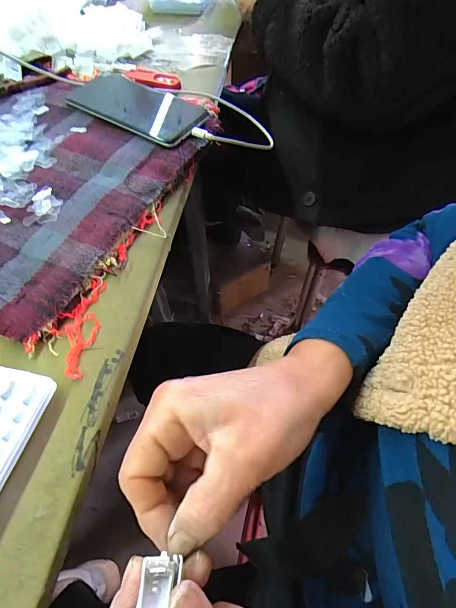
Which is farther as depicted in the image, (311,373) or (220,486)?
(311,373)

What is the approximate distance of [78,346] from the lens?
27.2cm

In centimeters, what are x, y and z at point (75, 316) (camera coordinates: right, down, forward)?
(-11.8, 1.0, 28.7)

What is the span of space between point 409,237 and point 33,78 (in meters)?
0.473

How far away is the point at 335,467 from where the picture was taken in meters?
0.272

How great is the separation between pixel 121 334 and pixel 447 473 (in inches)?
8.59

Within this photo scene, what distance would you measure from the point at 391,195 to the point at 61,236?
0.524 metres

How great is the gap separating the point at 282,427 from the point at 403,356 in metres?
0.084

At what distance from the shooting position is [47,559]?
202mm

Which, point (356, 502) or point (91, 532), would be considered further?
point (91, 532)

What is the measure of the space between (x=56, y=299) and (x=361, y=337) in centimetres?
22.1

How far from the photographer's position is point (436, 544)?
0.172 m

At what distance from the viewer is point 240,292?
3.973 ft

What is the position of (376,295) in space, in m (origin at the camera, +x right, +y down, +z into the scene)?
(0.107, -0.006, 0.267)

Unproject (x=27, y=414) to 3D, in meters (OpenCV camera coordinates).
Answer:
(-0.127, 0.070, 0.236)

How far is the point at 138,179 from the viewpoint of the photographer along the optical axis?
0.359m

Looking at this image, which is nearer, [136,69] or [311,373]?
[311,373]

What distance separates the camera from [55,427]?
0.783 ft

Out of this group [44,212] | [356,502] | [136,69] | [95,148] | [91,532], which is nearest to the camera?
[356,502]

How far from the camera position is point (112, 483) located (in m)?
0.925

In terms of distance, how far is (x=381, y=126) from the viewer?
51.8 cm

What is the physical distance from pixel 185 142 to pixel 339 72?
8.94 inches

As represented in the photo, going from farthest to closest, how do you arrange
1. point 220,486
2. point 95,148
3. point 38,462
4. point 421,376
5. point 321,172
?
point 321,172 → point 95,148 → point 38,462 → point 421,376 → point 220,486
